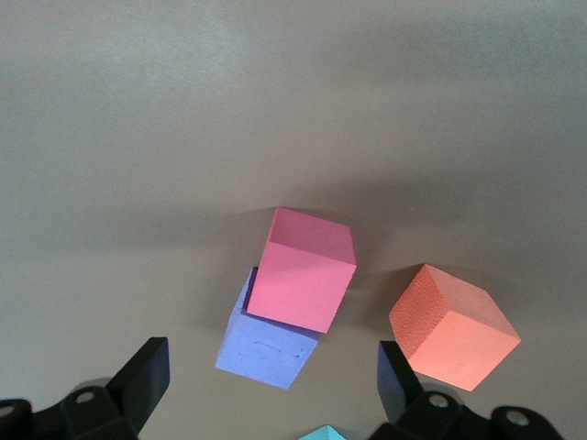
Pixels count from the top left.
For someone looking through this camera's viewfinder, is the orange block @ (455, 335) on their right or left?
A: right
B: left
A
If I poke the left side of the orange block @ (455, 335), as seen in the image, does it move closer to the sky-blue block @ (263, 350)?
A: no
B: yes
A
